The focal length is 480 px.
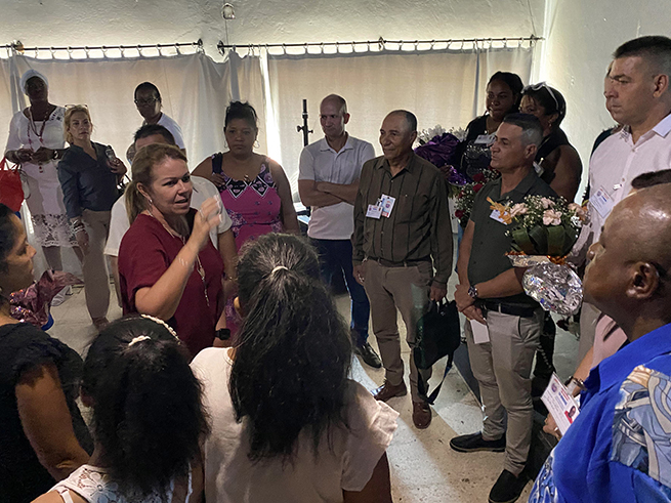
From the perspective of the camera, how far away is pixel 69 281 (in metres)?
1.76

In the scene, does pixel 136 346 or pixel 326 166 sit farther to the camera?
pixel 326 166

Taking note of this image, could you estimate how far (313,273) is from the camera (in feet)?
3.88

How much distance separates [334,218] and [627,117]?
1.90 metres

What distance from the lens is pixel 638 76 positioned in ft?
5.73

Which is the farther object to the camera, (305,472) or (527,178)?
(527,178)

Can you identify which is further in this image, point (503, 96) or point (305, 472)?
point (503, 96)

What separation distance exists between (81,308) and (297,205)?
241cm

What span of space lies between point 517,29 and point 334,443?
18.1ft

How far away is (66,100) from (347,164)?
138 inches

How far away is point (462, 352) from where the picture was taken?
129 inches

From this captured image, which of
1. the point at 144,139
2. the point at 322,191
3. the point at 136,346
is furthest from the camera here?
the point at 322,191

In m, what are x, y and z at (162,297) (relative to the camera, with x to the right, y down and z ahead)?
(-0.55, 0.15, 1.53)

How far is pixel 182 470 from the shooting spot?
38.0 inches

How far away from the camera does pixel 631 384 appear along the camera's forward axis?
2.47 ft

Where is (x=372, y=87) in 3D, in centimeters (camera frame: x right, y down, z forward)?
(41, -183, 532)

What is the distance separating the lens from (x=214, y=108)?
5.26 meters

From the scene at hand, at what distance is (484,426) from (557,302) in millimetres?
1166

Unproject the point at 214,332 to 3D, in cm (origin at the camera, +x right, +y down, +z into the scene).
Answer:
(-47, 31, 184)

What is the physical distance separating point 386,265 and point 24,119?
3.35 metres

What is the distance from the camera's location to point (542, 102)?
272 centimetres

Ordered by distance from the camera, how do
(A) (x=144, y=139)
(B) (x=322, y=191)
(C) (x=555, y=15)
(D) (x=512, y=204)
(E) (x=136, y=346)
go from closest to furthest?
(E) (x=136, y=346)
(D) (x=512, y=204)
(A) (x=144, y=139)
(B) (x=322, y=191)
(C) (x=555, y=15)

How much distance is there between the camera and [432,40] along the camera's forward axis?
5228 mm
